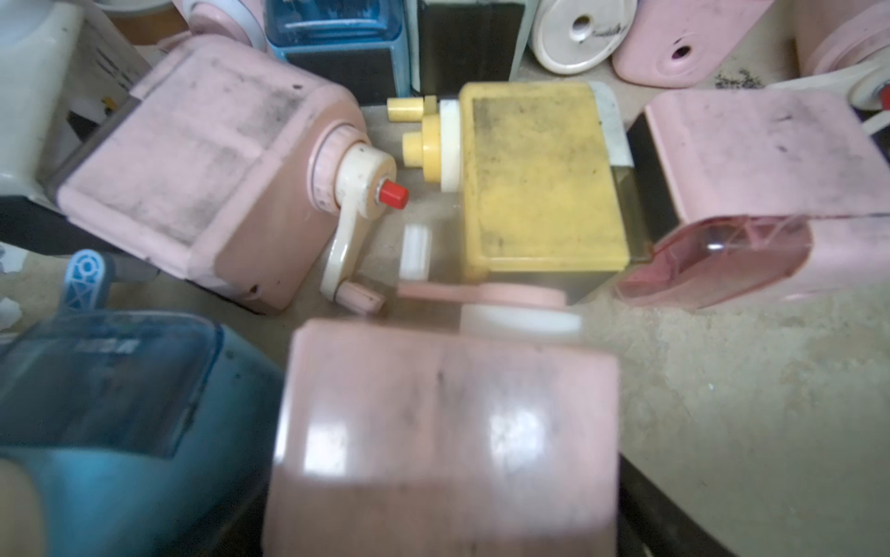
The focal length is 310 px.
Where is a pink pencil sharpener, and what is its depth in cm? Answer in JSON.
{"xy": [236, 165], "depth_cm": 9.4}
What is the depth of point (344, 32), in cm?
12.5
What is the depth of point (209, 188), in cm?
9.1
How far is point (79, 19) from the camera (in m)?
0.104
